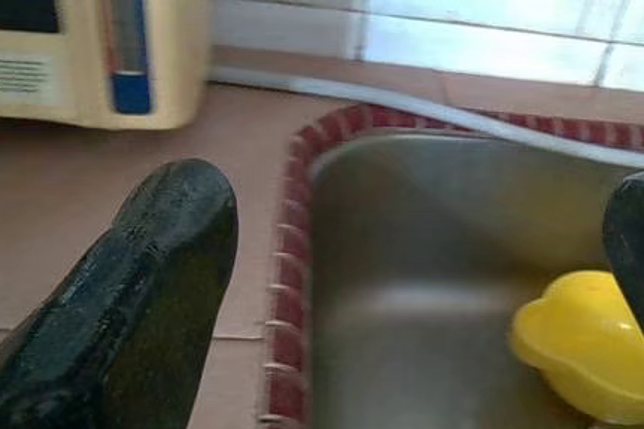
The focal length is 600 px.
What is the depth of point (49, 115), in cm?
26.4
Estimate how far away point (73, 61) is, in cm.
25.3
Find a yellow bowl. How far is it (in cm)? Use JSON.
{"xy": [579, 332], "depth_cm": 39.4}
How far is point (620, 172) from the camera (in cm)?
40.3
